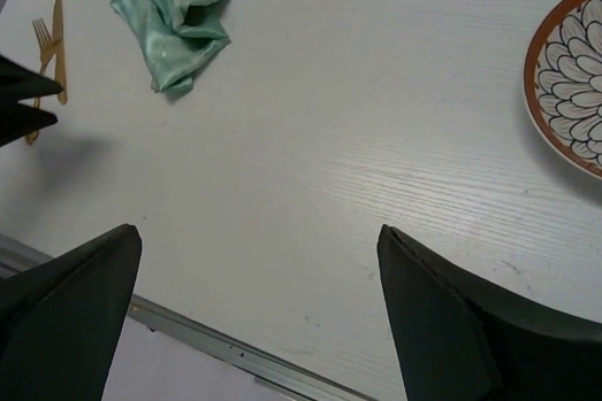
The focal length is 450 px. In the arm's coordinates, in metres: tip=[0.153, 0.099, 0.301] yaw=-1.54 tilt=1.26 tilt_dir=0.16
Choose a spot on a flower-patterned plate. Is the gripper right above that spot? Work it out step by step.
Flower-patterned plate: at (585, 61)
Where the gripper would land: (394, 305)
Error right in the picture ≈ 0.185 m
Error up in the picture ≈ 0.200 m
Picture right, in the arm's axes = (cos(yaw), sin(yaw)) = (cos(-1.54), sin(-1.54)) = (0.031, -1.000)
Picture up, in the arm's axes = (-sin(yaw), cos(yaw)) = (1.000, 0.031)
Move = error right × picture right + error up × picture up = 0.185 × (0.031, -1.000) + 0.200 × (1.000, 0.031) = (0.206, -0.179) m
Goal = tip + move = (0.153, 0.099) + (0.206, -0.179) = (0.359, -0.080) m
Distance to move = √(0.206² + (-0.179)²) = 0.273 m
Lined up (within 0.02 m)? 0.273 ≥ 0.02, so no
